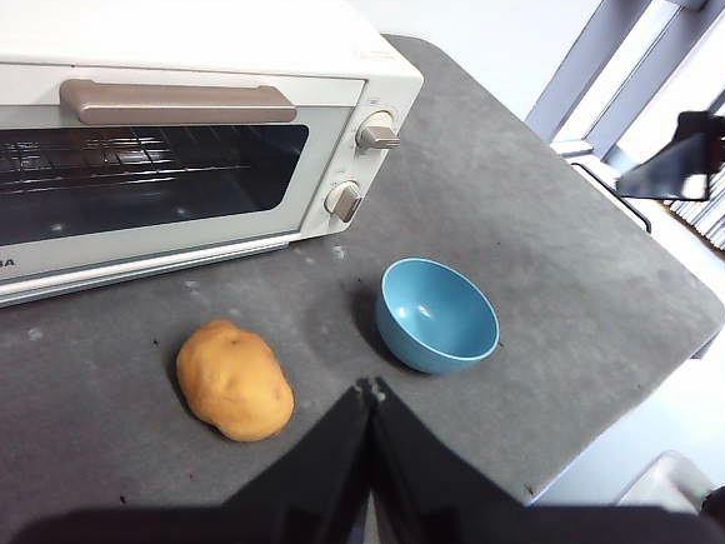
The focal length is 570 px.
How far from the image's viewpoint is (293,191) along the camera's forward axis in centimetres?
48.8

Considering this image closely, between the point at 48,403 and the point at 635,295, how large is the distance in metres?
0.73

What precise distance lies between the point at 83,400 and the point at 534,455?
37.3 centimetres

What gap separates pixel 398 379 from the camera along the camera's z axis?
0.51 meters

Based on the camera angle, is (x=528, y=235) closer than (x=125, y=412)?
No

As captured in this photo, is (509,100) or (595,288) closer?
(595,288)

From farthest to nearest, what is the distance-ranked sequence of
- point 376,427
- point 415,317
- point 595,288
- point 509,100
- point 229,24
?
point 509,100 > point 595,288 > point 415,317 > point 229,24 > point 376,427

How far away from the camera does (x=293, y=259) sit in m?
0.56

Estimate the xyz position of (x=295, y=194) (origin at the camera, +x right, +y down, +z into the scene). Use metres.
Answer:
(-0.058, -0.067, 0.494)

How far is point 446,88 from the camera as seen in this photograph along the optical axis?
41.54 inches

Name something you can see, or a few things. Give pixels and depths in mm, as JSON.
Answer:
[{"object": "potato", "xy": [233, 379], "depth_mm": 377}, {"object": "bowl", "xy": [435, 314], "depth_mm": 567}]

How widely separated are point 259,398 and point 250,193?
172 mm

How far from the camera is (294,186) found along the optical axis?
485 mm

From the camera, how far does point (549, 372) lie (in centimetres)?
60.3

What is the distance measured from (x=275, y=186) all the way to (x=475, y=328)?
0.752 ft

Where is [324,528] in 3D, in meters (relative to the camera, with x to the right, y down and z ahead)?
(-0.005, 0.034, 0.075)

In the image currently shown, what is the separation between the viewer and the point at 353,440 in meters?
0.10

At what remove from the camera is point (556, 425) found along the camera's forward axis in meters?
0.55
